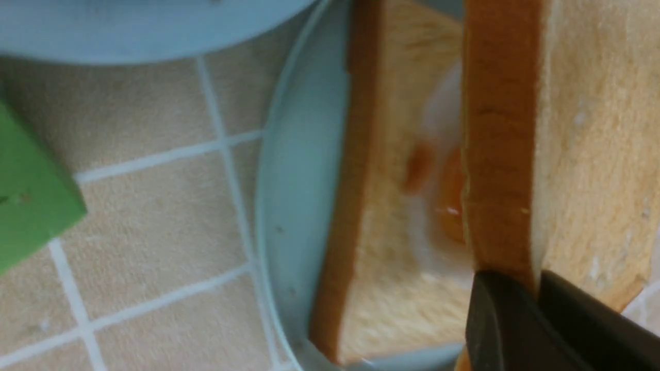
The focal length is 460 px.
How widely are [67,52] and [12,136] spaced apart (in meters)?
0.028

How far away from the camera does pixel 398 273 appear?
0.519 ft

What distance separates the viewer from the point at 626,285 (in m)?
0.182

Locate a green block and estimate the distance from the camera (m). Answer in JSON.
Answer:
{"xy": [31, 201], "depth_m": 0.086}

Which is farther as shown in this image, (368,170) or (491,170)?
(368,170)

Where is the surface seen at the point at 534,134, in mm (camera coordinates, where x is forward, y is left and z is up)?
(95, -41, 12)

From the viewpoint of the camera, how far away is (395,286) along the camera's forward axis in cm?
15.8

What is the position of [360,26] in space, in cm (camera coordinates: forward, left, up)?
(14.5, -0.9, 5.2)

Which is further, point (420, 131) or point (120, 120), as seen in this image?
point (420, 131)

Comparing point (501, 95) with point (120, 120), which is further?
point (120, 120)

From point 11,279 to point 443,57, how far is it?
13.9cm

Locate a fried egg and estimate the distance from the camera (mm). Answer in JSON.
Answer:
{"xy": [446, 195], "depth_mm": 163}

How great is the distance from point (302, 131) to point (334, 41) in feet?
0.100

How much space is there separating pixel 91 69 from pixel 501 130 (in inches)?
3.96

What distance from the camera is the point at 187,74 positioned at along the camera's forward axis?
0.431 ft

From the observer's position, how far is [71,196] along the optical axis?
0.090 meters

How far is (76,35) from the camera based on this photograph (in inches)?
4.23

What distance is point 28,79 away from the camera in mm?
112

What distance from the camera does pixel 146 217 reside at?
0.427 ft
